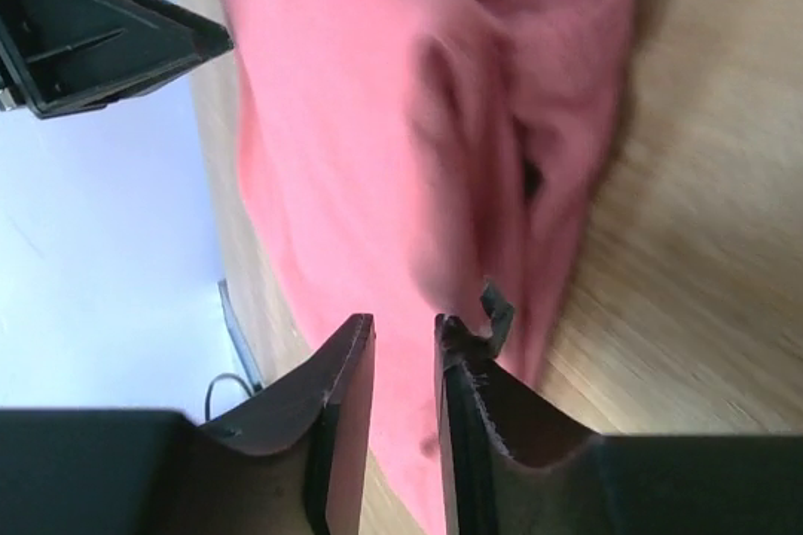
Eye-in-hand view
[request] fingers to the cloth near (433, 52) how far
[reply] About 2.6 inches
